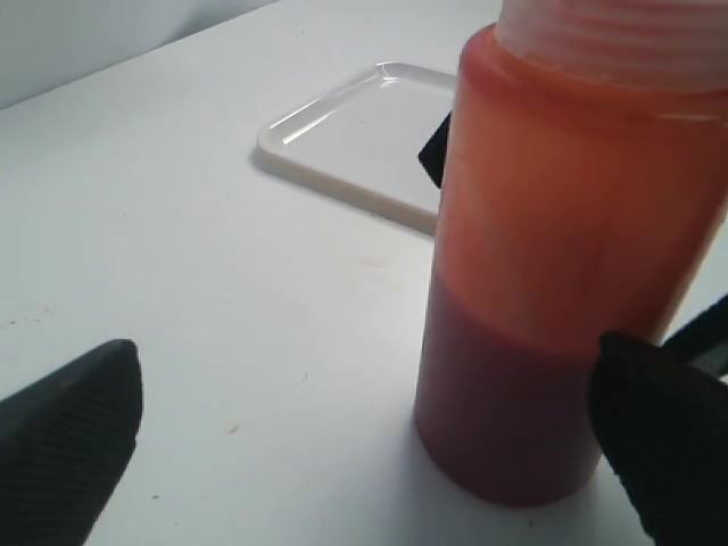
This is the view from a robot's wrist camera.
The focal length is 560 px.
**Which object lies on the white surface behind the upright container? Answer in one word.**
Tray

**Tell me the distance from the camera to the tray at pixel (352, 137). Give it in inches. Leave out the unit.**
15.8

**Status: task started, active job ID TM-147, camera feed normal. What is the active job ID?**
The active job ID is TM-147.

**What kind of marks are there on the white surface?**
Small brownish specks and smudges

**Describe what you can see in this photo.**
A reddish container, darker in its lower part, stands upright on a white surface close to the camera. A shallow white tray with a raised rim lies behind it. Dark gripper parts show at the left and right edges.

**Camera-wise, the bottle at pixel (570, 261) or the spot at (635, 65), which is closer?**
spot at (635, 65)

